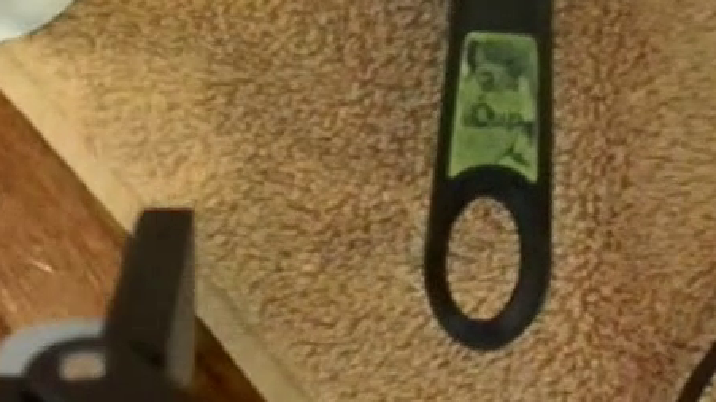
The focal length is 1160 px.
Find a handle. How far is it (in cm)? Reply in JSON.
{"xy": [494, 158], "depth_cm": 21.2}
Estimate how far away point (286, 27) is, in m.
0.244
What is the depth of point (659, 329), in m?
0.243
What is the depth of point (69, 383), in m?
0.111
